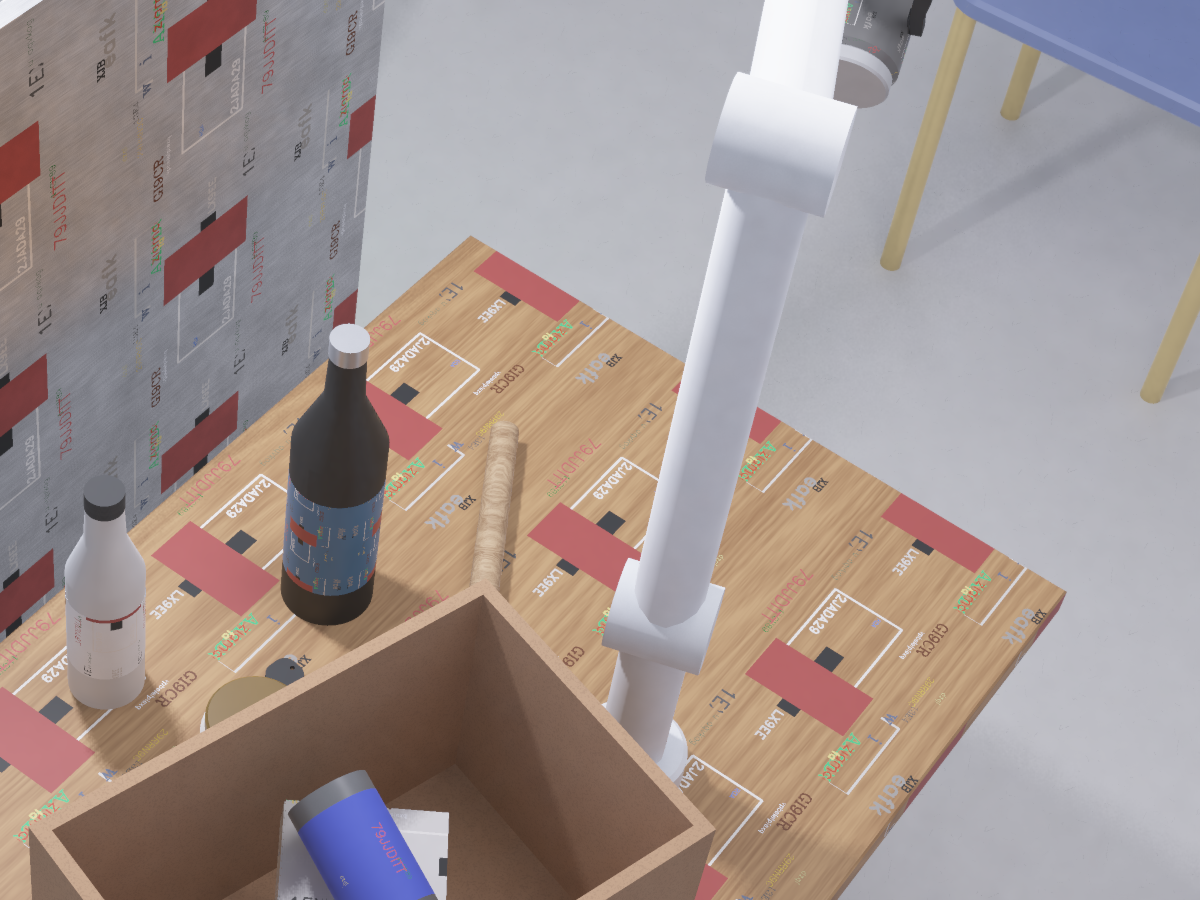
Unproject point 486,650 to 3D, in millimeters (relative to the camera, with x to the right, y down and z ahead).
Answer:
(-84, 148, 1929)

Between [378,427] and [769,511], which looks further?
[769,511]

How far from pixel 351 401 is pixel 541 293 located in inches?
19.03

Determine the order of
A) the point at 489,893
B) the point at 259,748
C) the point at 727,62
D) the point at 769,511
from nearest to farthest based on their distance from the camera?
the point at 259,748, the point at 489,893, the point at 769,511, the point at 727,62

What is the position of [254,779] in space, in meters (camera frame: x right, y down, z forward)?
(-0.245, 0.234, 1.856)

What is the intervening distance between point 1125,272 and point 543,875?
69.46 inches

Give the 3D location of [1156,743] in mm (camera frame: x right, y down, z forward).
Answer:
(634, 335, 2983)

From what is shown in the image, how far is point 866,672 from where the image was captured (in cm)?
217.6

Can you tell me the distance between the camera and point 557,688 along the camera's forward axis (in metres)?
1.86

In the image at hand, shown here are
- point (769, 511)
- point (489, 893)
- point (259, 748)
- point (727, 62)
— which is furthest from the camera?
point (727, 62)

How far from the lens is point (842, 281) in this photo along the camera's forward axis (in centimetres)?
341.2

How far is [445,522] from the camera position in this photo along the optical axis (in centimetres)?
222.1

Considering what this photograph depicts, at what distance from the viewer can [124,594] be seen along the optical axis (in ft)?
6.40

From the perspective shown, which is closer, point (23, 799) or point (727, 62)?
point (23, 799)

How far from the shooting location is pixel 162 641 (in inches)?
82.68

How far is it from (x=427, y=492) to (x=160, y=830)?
50.6 centimetres

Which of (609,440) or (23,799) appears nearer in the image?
(23,799)

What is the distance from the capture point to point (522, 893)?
6.521 feet

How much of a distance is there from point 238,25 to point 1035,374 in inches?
58.65

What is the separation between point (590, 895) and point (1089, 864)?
1.25 metres

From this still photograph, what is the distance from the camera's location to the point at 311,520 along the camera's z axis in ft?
6.68

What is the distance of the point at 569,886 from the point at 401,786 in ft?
0.50

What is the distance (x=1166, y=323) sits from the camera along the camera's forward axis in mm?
3443
